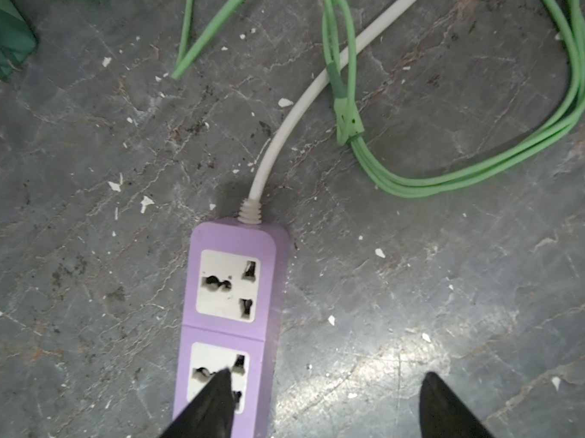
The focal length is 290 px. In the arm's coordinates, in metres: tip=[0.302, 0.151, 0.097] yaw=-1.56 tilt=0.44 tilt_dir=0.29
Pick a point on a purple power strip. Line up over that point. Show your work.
Purple power strip: pixel (257, 242)
Going straight down, the gripper lands at: (343, 296)
Gap right in the image ~ -0.044 m
Gap up in the image ~ 0.035 m
Image right, in the arm's axes = (cos(yaw), sin(yaw)) = (cos(-1.56), sin(-1.56)) = (0.011, -1.000)
Image up, in the arm's axes = (-sin(yaw), cos(yaw)) = (1.000, 0.011)
Move = gap right * image right + gap up * image up = -0.044 * (0.011, -1.000) + 0.035 * (1.000, 0.011) = (0.035, 0.044) m
Goal = tip + move = (0.302, 0.151) + (0.035, 0.044) = (0.337, 0.195) m
Distance to move = sqrt(0.035**2 + 0.044**2) = 0.056 m
Lined up to begin with (within 0.02 m)? 0.056 >= 0.02, so no
